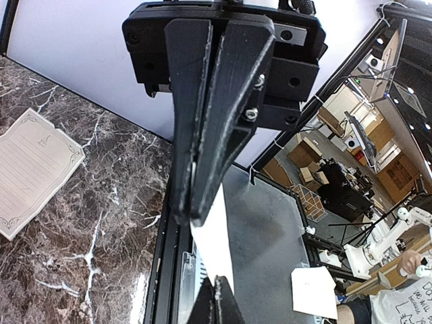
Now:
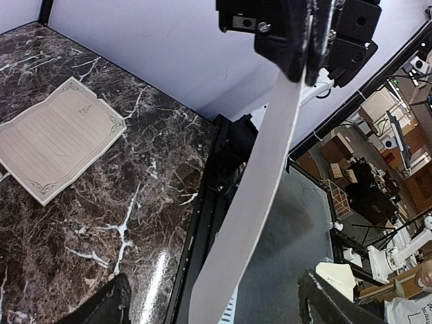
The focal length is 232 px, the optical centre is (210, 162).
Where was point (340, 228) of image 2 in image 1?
[313, 232]
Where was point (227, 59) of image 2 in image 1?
hidden
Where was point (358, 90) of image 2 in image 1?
[315, 95]
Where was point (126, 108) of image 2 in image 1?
[85, 136]
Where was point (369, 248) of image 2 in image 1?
[345, 246]
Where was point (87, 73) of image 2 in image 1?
[45, 103]
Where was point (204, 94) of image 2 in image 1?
[162, 114]
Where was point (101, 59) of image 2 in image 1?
[59, 87]
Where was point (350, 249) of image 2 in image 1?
[326, 251]
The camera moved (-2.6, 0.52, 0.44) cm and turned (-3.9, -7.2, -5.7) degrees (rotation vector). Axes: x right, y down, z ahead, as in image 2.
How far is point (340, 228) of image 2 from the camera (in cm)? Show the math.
Same point in image 1: (313, 232)
Lens distortion: too large to triangulate
Depth by eye ≈ 71.3 cm
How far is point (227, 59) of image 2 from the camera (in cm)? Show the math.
Same point in image 1: hidden, so can't triangulate
Depth by eye ≈ 60.7 cm
